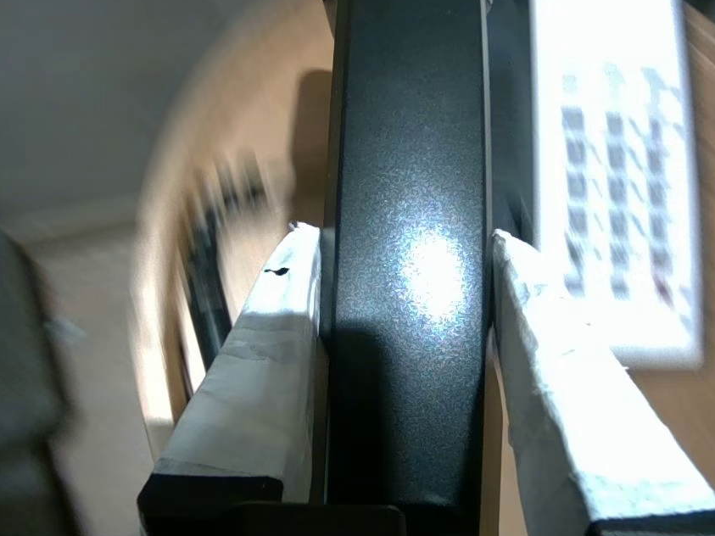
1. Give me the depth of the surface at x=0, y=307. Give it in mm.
576
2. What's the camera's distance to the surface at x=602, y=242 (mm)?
254
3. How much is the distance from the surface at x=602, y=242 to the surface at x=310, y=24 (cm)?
17.9
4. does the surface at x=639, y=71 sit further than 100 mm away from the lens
yes
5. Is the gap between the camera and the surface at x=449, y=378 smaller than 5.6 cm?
no
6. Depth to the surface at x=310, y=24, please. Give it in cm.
28.4
